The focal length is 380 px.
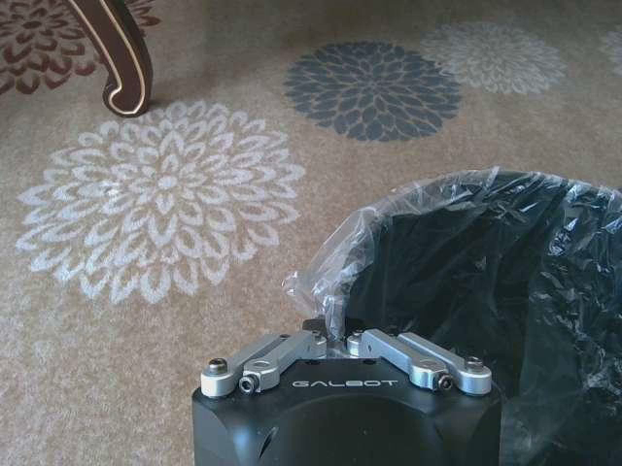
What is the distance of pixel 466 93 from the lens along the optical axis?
81.7 centimetres

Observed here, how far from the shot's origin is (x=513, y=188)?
220 mm

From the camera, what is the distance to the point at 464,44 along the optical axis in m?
0.94

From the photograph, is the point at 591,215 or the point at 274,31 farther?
the point at 274,31

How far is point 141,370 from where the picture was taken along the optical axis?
1.502 ft

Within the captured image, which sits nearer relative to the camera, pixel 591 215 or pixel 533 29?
pixel 591 215

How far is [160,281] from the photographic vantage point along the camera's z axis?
1.738 feet

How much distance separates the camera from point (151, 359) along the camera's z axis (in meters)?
0.47

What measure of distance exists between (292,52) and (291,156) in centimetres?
35.4

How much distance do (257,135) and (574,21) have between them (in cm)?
95.7

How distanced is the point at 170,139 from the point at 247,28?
1.427 ft

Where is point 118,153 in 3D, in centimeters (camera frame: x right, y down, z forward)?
(-34.4, -15.0, 67.5)

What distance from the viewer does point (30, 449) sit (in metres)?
0.41

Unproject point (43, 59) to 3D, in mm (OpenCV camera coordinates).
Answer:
(-596, -397, 841)

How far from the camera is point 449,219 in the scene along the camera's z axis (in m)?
0.22

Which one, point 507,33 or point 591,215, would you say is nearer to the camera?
point 591,215

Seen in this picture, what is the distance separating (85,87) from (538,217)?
879mm
